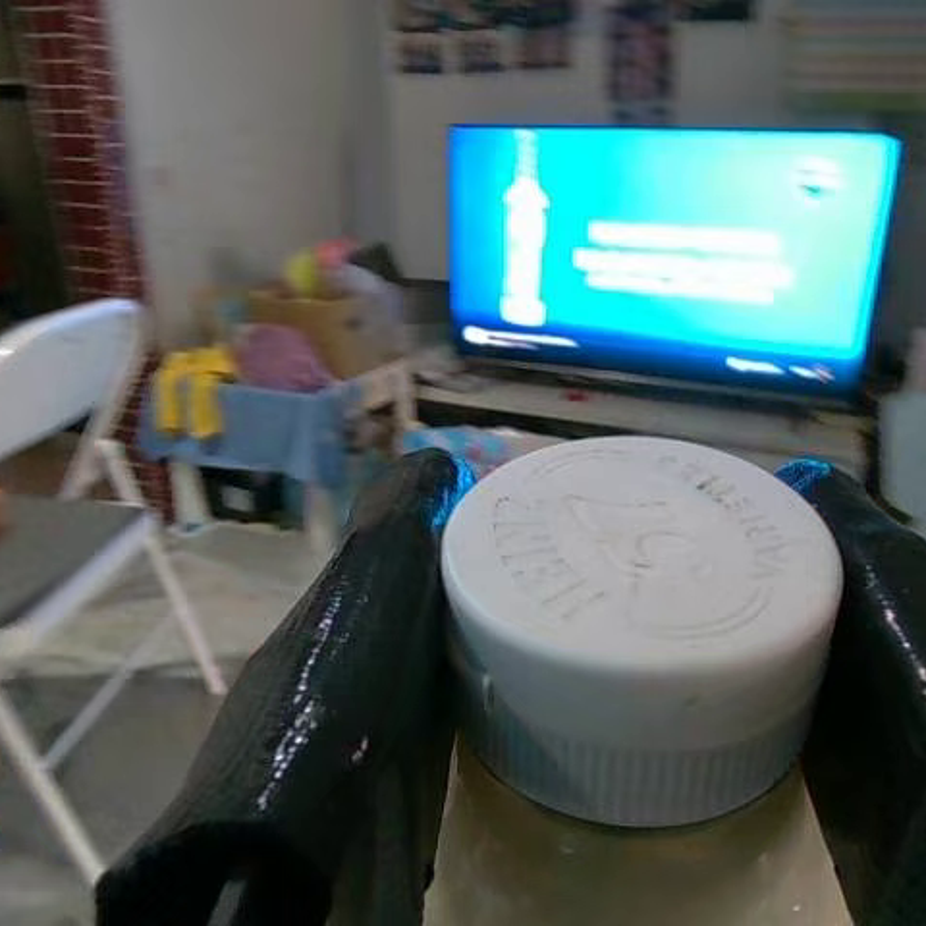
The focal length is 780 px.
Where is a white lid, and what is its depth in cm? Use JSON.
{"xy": [645, 587], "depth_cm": 6.7}
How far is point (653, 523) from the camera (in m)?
0.075
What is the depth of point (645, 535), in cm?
7.3
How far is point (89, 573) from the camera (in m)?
0.984
